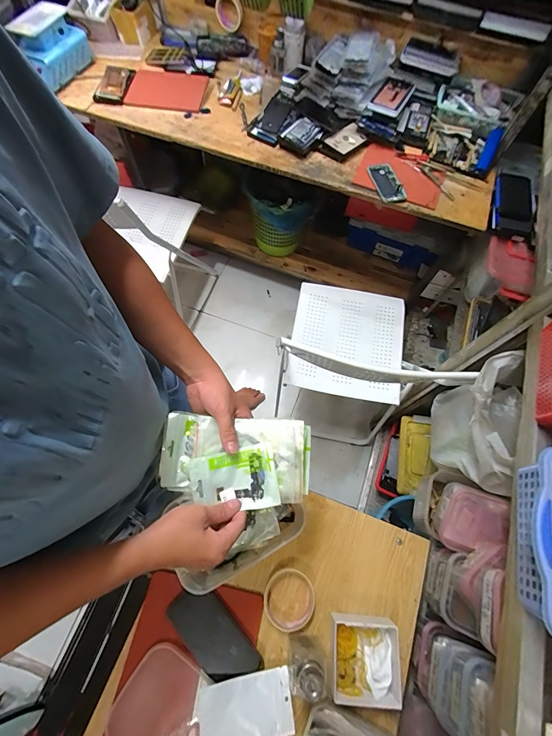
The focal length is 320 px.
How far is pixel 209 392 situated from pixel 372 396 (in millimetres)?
692

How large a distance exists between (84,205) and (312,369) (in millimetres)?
790

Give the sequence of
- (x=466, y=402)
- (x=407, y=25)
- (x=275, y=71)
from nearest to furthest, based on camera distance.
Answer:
1. (x=466, y=402)
2. (x=407, y=25)
3. (x=275, y=71)

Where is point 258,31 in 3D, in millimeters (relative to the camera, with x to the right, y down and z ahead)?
(-58, -1076, 1028)

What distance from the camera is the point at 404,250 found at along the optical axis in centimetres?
143.2

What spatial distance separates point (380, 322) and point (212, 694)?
3.291ft

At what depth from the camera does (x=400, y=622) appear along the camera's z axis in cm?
54.1

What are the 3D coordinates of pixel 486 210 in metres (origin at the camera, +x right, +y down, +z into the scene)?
(0.595, -0.445, 0.908)

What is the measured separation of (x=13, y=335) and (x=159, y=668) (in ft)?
1.866

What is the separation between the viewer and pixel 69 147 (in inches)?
12.01

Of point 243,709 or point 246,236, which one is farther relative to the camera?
point 246,236

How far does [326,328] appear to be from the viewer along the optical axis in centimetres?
109.8

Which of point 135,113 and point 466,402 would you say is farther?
point 135,113

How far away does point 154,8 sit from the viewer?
1.039 m

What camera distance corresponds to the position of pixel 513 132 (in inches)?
34.96

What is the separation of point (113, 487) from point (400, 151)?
45.92 inches

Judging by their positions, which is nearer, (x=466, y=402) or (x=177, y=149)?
(x=466, y=402)

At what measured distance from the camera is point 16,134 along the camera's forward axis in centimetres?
22.1

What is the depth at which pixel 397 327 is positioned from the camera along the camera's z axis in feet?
3.649

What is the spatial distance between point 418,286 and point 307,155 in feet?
2.599

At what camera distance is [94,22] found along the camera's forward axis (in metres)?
1.010

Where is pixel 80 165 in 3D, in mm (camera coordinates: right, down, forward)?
(-195, -201, 319)

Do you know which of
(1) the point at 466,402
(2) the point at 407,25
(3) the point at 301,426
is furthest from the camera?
(2) the point at 407,25
